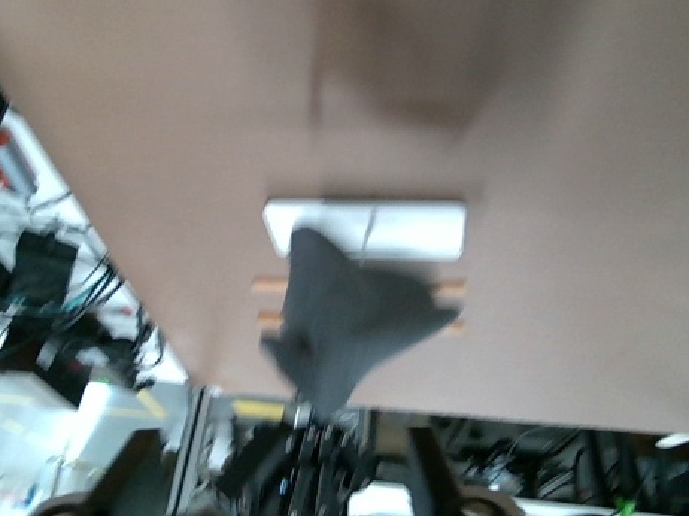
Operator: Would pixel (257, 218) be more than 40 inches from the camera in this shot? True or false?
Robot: False
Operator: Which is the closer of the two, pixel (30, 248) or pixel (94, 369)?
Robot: Pixel (30, 248)
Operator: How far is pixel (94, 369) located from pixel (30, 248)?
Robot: Approximately 16.4 inches
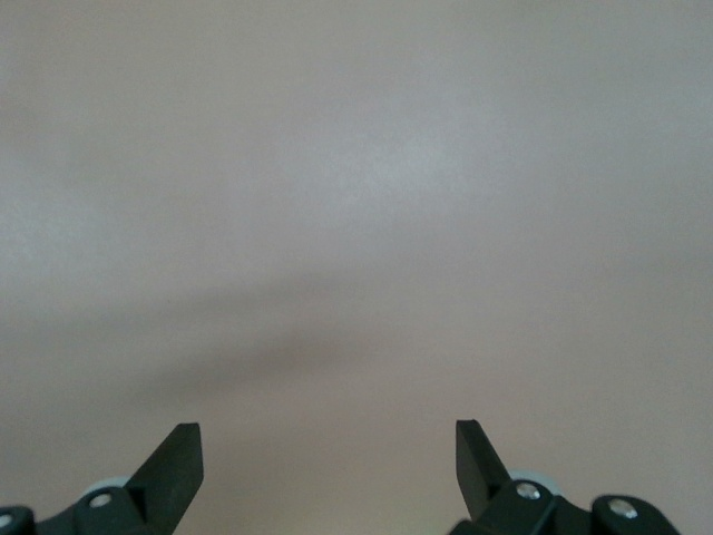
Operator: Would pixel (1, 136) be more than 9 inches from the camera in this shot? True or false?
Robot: True
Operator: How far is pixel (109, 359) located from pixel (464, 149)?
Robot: Approximately 23.2 inches
